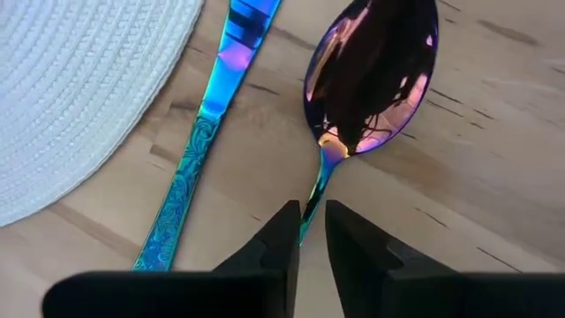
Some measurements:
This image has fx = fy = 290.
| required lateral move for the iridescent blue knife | Left |
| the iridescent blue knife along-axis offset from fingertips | 3.0 centimetres |
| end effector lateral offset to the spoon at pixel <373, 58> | 2.1 centimetres to the right |
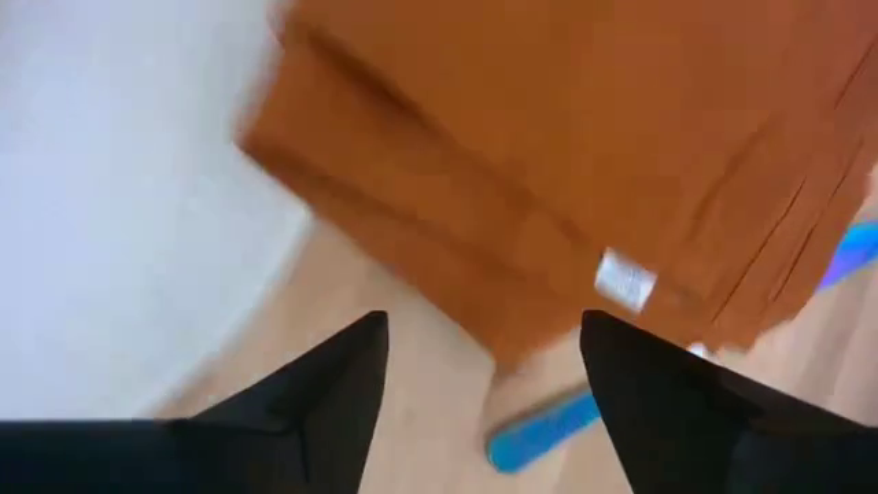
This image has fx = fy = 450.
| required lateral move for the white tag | Right |
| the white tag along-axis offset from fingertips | 7.1 centimetres |
